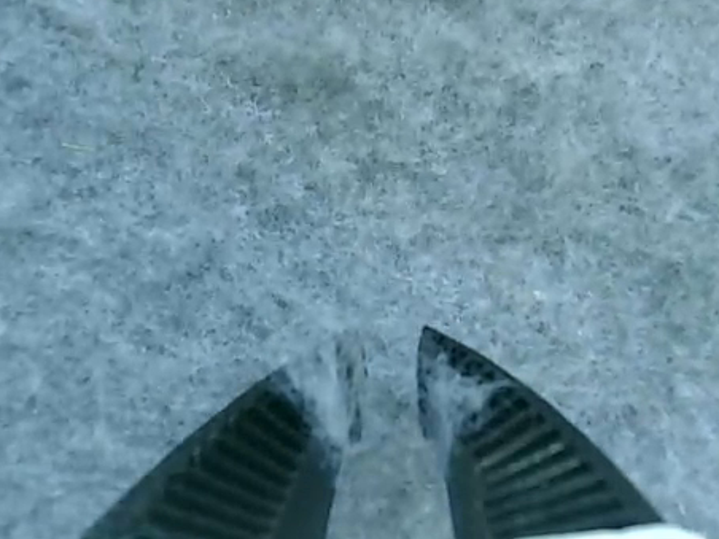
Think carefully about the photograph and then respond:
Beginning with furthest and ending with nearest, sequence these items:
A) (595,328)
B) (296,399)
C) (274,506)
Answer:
1. (595,328)
2. (296,399)
3. (274,506)

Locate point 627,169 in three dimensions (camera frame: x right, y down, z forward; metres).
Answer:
(0.049, -0.018, 0.130)

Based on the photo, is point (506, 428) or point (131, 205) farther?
point (131, 205)

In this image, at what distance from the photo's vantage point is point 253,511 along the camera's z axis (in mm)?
89

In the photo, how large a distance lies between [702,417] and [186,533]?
9.4 cm

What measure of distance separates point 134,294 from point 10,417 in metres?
0.03

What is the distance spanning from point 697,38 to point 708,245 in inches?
1.51

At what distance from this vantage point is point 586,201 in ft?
0.43

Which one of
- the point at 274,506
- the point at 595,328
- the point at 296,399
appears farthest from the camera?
the point at 595,328

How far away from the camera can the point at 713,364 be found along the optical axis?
0.13 meters

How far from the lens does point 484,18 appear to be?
13.2cm

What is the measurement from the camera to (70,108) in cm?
13.6

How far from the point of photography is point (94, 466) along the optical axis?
0.14m

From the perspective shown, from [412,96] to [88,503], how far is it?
0.10m

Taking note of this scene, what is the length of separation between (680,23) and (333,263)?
7.8 centimetres

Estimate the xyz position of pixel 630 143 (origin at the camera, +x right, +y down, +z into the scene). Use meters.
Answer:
(0.050, -0.023, 0.130)

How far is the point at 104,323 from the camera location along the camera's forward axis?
0.14 m

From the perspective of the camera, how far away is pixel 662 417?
13.0 cm

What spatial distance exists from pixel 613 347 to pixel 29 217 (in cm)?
11.0

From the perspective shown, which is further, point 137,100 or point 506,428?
point 137,100

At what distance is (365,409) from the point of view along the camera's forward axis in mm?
132

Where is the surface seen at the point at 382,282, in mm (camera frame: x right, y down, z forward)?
(4, 2, 132)

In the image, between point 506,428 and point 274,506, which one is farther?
point 506,428
